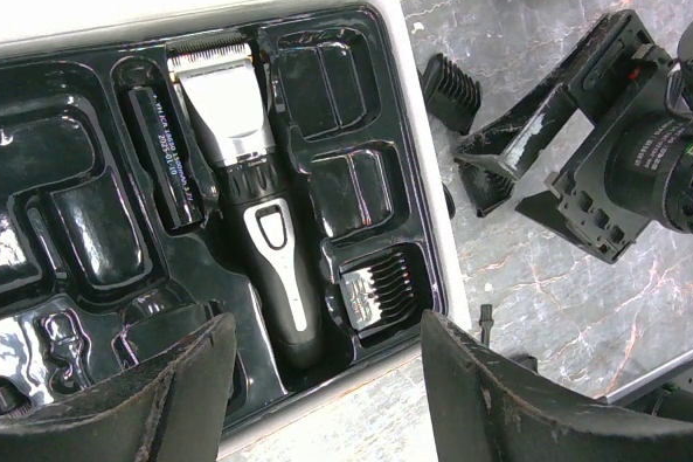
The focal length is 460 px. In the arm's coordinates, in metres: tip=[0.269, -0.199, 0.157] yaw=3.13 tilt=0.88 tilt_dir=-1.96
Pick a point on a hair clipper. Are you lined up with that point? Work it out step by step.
Hair clipper: pixel (213, 75)
Spot straight below the gripper: (253, 289)
Gap right in the picture ≈ -0.017 m
Gap up in the picture ≈ 0.108 m
Picture right, in the arm's axes = (cos(yaw), sin(yaw)) = (cos(3.13), sin(3.13)) = (-1.000, 0.012)
Picture up, in the arm's axes = (-sin(yaw), cos(yaw)) = (-0.012, -1.000)
Move = gap right · picture right + gap up · picture up = -0.017 · (-1.000, 0.012) + 0.108 · (-0.012, -1.000) = (0.016, -0.108) m
Goal = tip + move = (0.269, -0.199) + (0.016, -0.108) = (0.285, -0.307) m
Length of the move = √(0.016² + (-0.108)²) = 0.109 m
Lined up (within 0.02 m)? 0.109 ≥ 0.02, so no
